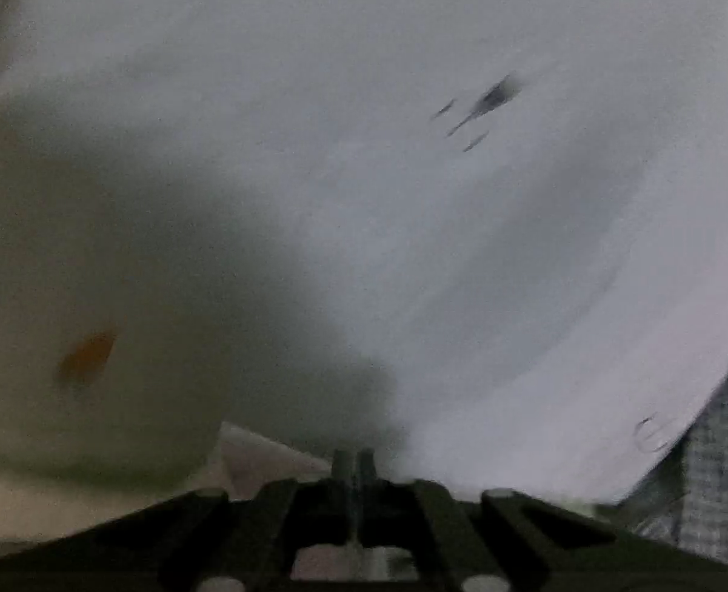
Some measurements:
Query: Tell me if the point at (412, 301) is farther away than the point at (210, 176).
[A] Yes
[B] No
Result: [A]
Query: Taking 0.2 m as the threshold, is the point at (570, 137) beyond it from the camera?
[A] No
[B] Yes
Result: [B]
Query: Now determine: the point at (296, 184) or the point at (727, 440), which is farther from the camera?
[A] the point at (296, 184)
[B] the point at (727, 440)
Result: [B]
Query: How far off is the point at (88, 436) from whoever took this picture?
[A] 0.31 m
[B] 0.19 m
Result: [A]
Query: Roughly how far is the point at (727, 440) from the point at (213, 190) in the actual scene?
[A] 0.21 m
[B] 0.05 m
[C] 0.10 m
[D] 0.43 m
Result: [D]
